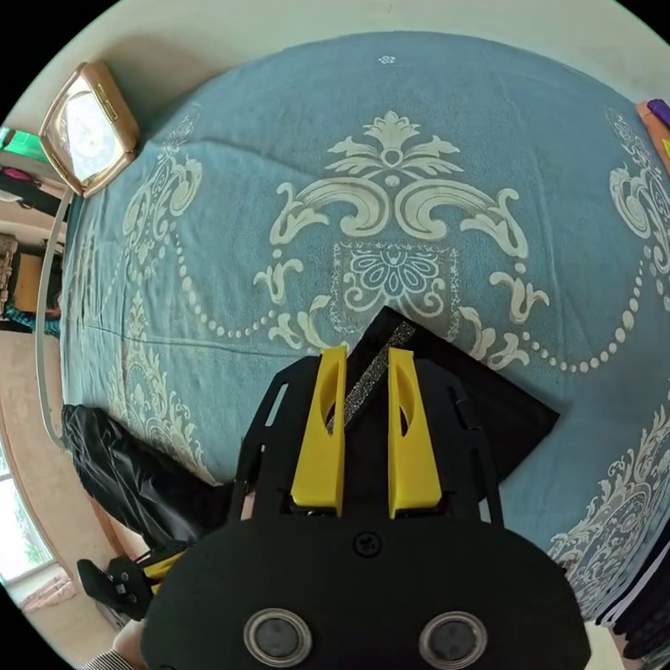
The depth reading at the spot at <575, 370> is 191 millimetres.
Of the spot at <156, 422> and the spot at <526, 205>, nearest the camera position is the spot at <526, 205>.
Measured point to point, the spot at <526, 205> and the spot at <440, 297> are 167 millimetres apart.
